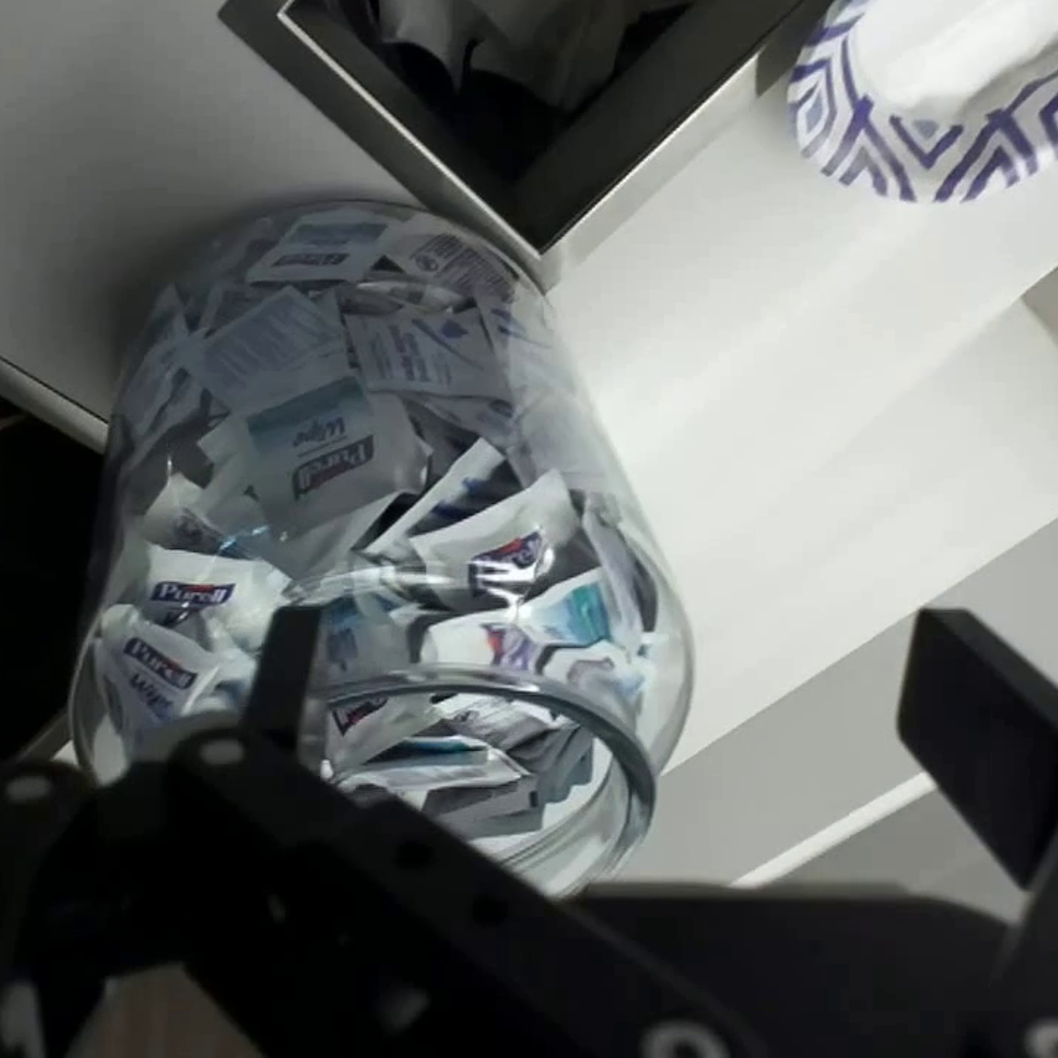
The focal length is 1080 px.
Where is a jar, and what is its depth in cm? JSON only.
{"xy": [366, 472], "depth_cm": 32.4}
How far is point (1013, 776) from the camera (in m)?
0.130
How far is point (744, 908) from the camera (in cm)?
9.4
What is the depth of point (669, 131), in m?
0.466
